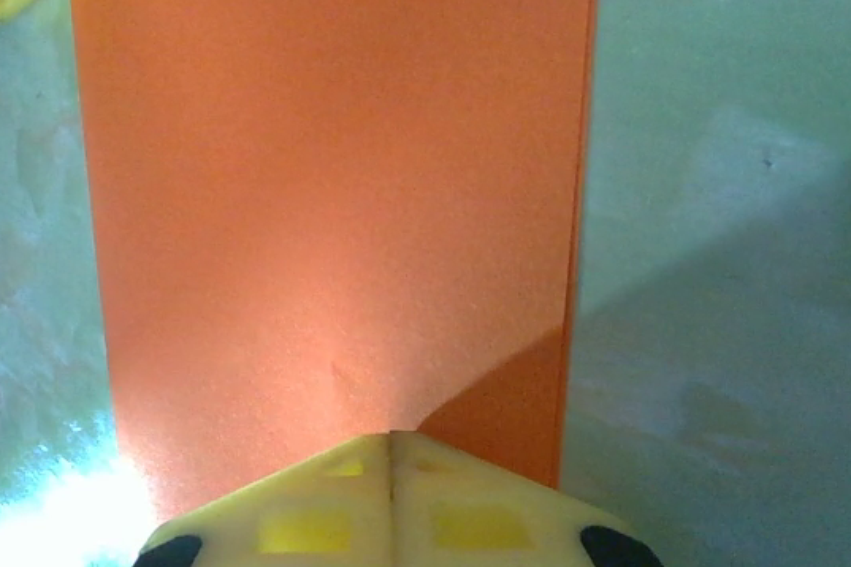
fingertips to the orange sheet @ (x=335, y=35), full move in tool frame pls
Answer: 8 mm to the left; 60 mm up; 18 mm forward
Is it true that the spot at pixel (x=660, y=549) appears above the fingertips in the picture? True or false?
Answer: false
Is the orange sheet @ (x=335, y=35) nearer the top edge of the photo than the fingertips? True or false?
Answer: true
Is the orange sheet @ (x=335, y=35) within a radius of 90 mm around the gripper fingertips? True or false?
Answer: true
